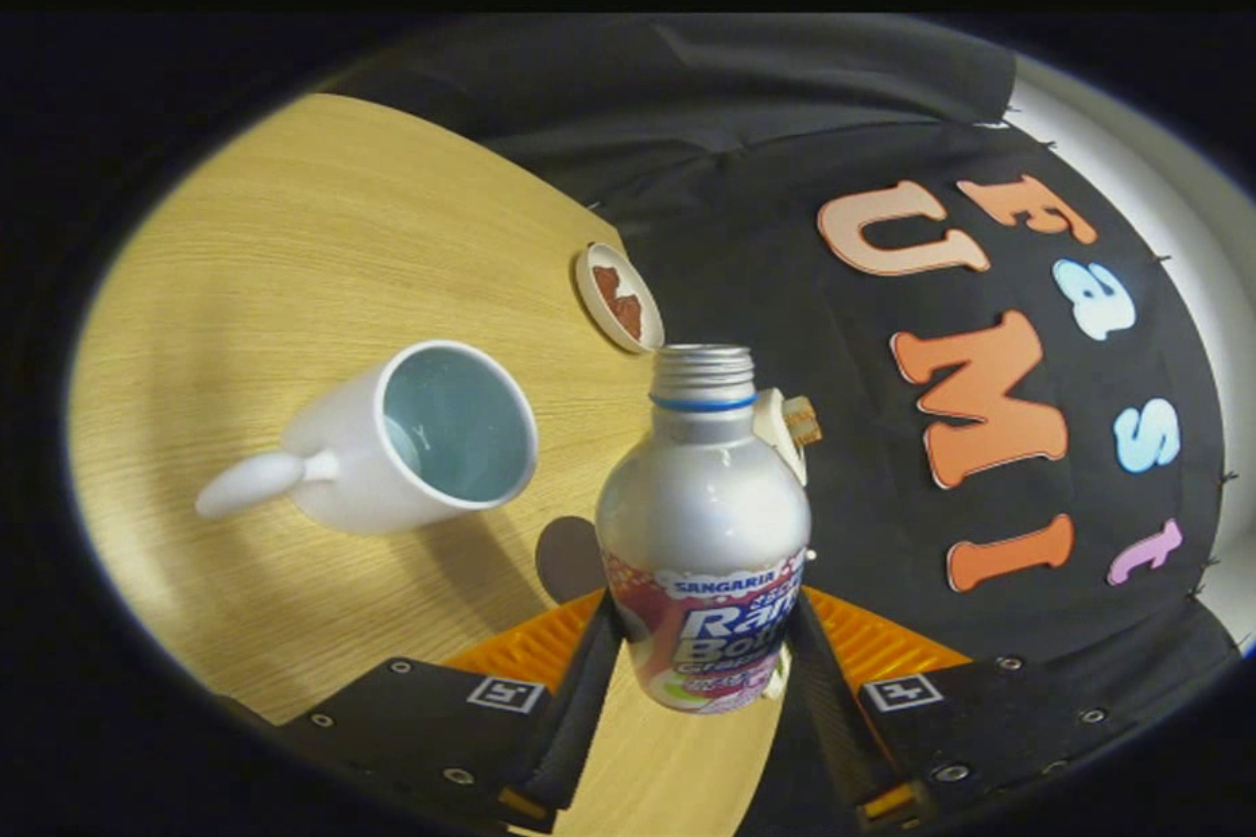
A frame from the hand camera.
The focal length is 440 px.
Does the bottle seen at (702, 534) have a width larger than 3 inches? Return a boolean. false
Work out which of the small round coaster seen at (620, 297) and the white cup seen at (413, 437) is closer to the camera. white cup
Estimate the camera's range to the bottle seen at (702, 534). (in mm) 104
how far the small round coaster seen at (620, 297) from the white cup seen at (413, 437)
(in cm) 49.9
